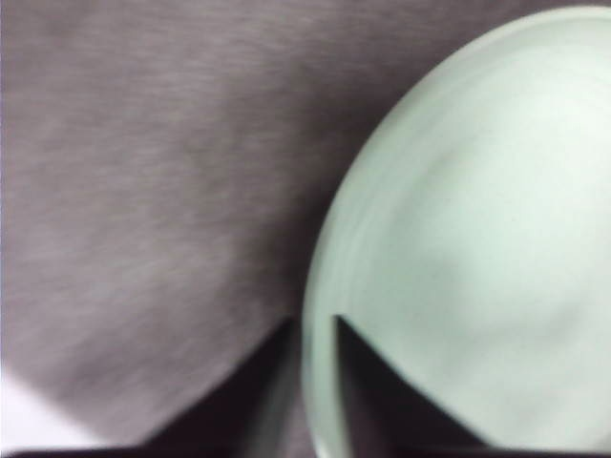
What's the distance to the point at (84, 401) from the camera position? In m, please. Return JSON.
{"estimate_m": 0.131}
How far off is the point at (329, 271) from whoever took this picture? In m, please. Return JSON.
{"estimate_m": 0.131}
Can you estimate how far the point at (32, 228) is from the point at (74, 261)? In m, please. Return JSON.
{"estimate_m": 0.014}
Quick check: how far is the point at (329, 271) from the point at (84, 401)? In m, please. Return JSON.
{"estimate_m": 0.084}
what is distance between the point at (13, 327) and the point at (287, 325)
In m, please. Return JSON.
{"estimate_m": 0.078}
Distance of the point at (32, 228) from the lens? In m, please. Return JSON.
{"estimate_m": 0.120}
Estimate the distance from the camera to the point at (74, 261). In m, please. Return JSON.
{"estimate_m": 0.125}
